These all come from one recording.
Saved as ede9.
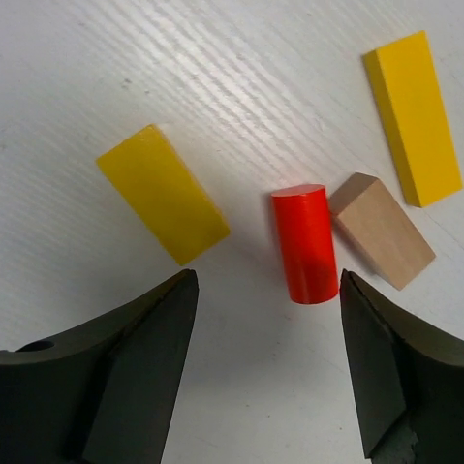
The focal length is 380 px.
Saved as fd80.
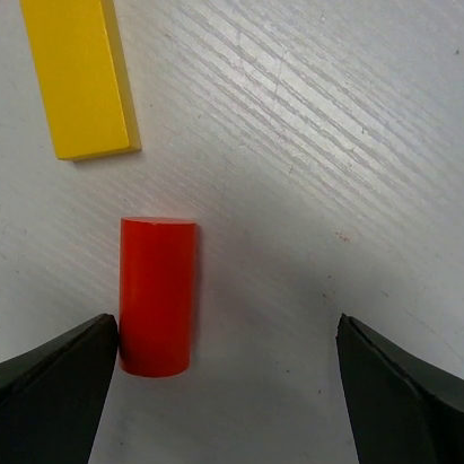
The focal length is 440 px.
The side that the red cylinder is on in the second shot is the left.
